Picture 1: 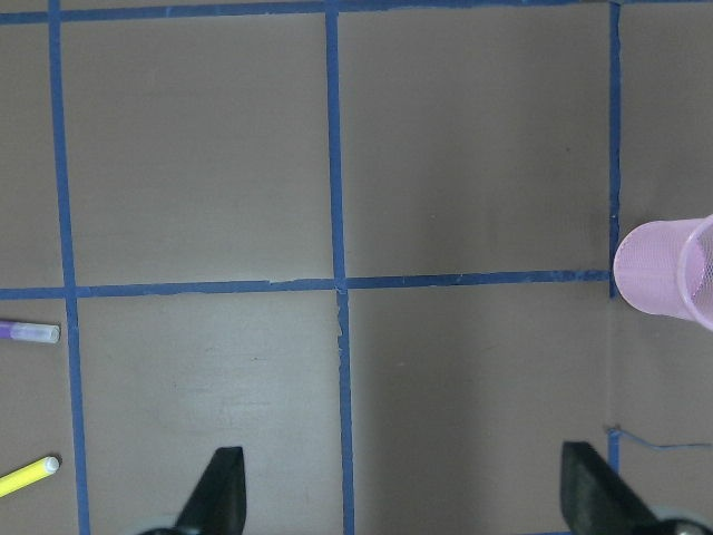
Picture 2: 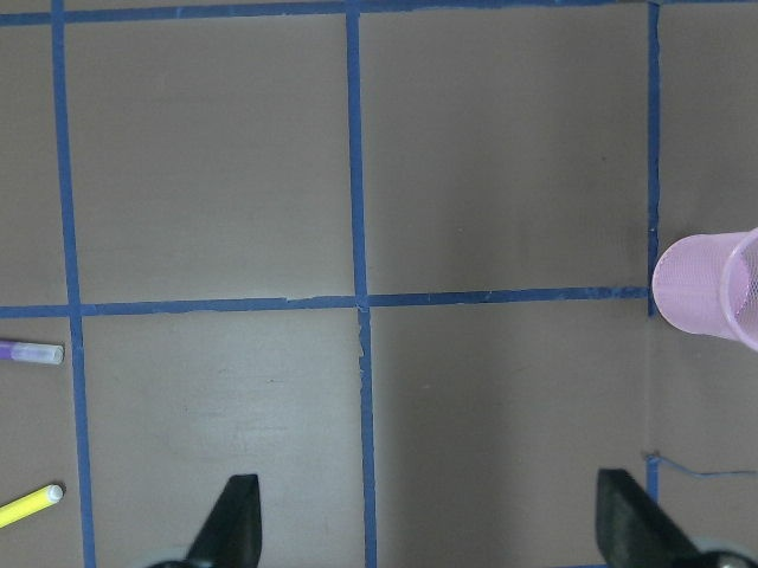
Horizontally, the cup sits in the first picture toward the right.
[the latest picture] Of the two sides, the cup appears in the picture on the right.
